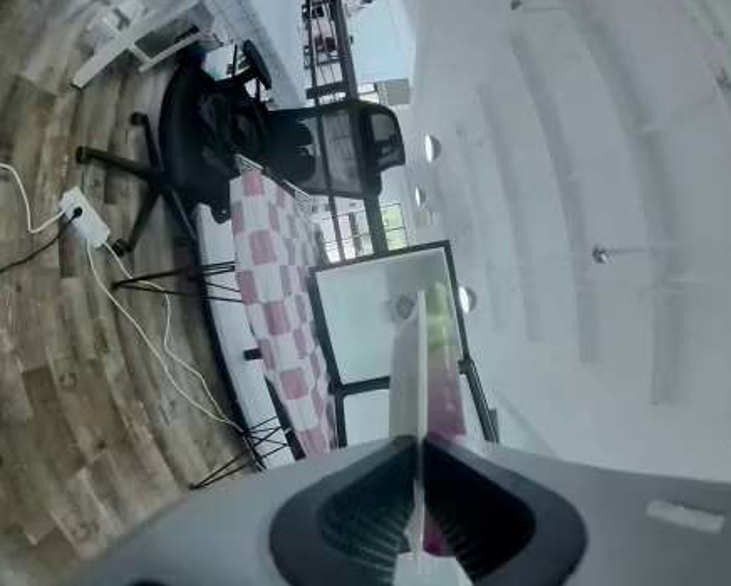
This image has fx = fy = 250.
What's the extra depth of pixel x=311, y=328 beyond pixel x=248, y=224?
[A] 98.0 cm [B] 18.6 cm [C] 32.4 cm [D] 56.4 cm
[B] 18.6 cm
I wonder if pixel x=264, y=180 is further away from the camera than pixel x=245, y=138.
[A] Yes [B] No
[B] No
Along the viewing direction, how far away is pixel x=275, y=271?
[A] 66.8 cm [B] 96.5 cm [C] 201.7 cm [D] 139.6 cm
[A] 66.8 cm
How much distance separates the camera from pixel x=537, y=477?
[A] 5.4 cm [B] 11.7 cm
[A] 5.4 cm
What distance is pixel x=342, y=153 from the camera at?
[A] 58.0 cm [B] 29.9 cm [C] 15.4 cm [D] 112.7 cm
[D] 112.7 cm
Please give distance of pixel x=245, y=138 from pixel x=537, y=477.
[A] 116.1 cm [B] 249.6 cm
[A] 116.1 cm
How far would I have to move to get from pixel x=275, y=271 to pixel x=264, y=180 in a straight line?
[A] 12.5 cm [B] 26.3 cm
[B] 26.3 cm
